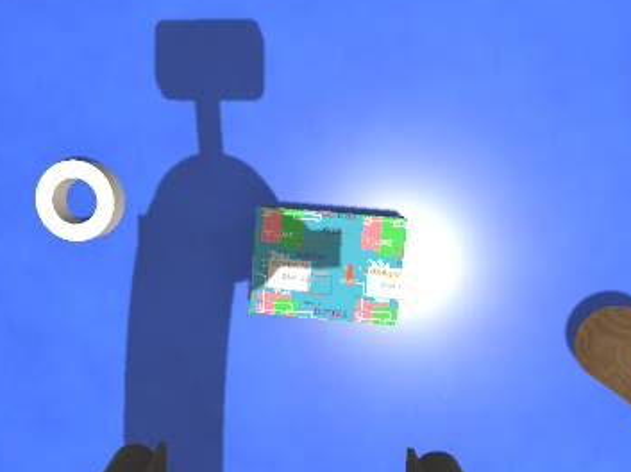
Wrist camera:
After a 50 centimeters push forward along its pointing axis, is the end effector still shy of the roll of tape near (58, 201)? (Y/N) N.
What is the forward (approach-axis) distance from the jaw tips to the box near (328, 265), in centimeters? 19.8 centimeters.
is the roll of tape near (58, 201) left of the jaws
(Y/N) Y.
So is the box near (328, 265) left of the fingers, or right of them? Right.
